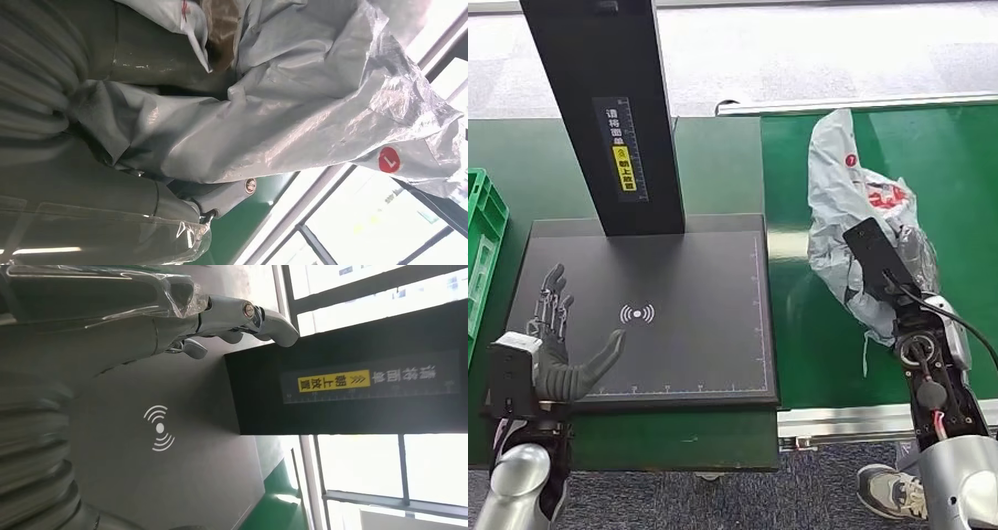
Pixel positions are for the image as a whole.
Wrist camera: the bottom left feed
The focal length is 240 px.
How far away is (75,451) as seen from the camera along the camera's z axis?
18.5cm

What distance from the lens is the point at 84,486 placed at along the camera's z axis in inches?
7.48

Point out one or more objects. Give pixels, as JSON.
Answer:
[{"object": "plate", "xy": [181, 475]}, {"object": "column", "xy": [342, 392]}]
